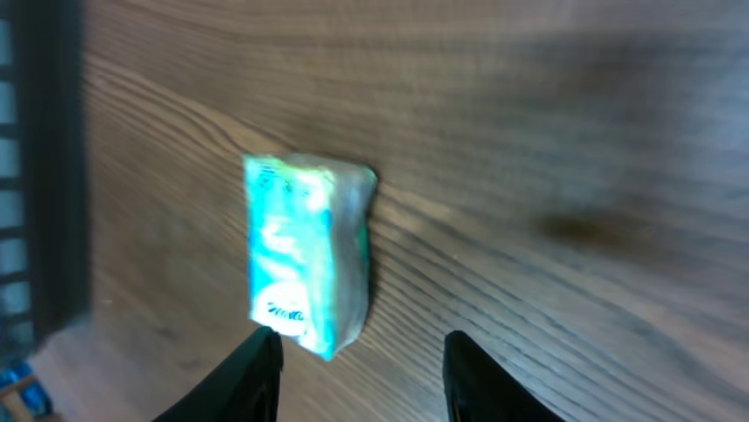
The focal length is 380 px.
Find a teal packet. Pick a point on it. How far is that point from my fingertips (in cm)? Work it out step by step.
Where the fingertips would meet: pixel (370, 349), depth ≈ 9.5 cm
Teal packet: pixel (310, 191), depth ≈ 13.4 cm
Ahead = object depth - fingertip depth = 13.4 - 9.5 = 3.9 cm
Right of the fingertips ≈ -2.1 cm
Down from the fingertips ≈ -4.1 cm
Straight-line distance = √(ahead² + right² + down²) = √(3.9² + (-2.1)² + (-4.1)²) = 6.0 cm
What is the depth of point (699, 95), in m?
0.096
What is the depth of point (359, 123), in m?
0.153
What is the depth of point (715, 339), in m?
0.102
